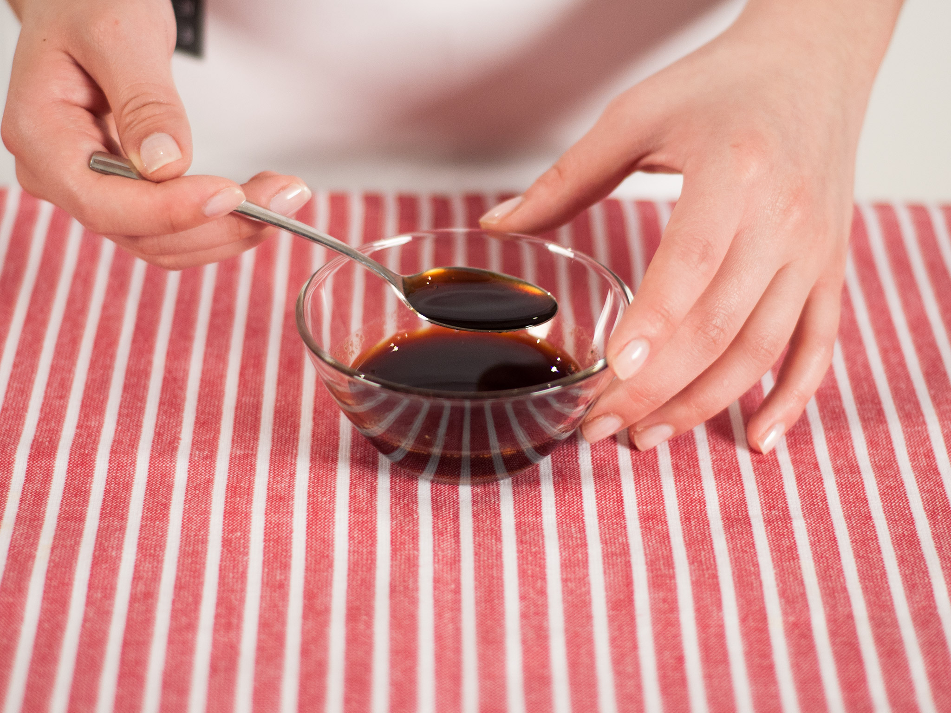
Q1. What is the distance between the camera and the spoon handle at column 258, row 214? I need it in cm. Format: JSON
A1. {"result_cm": 40.5}

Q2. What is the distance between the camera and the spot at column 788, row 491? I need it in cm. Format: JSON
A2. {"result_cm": 40.5}

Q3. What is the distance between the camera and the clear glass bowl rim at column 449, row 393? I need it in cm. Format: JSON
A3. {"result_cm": 35.7}

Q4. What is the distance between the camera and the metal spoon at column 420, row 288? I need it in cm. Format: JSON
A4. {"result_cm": 43.0}

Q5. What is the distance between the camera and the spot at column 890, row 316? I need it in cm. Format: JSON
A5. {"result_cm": 48.2}

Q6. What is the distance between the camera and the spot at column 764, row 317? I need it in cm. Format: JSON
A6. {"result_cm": 42.7}

